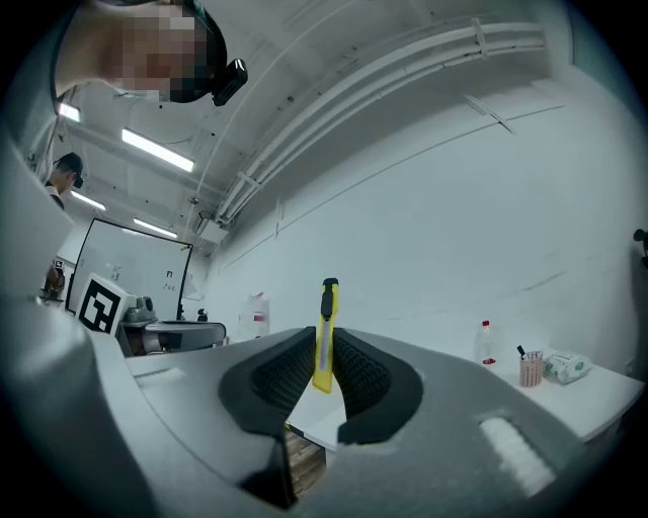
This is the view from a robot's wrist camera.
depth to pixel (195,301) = 3.55 meters
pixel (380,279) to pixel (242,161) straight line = 2.76 meters
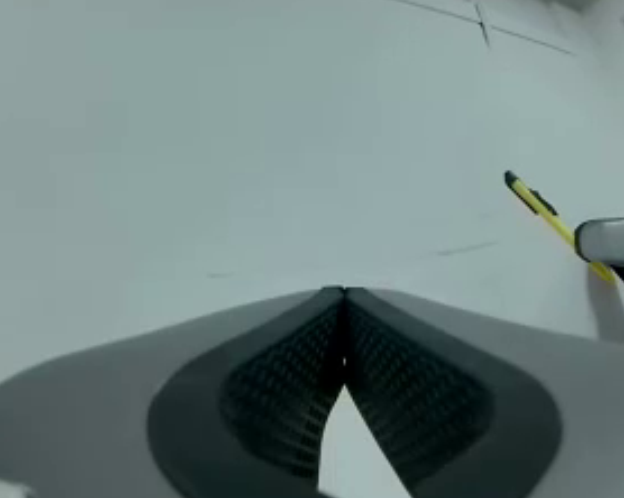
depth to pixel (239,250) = 0.90 meters
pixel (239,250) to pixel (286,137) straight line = 0.35 meters
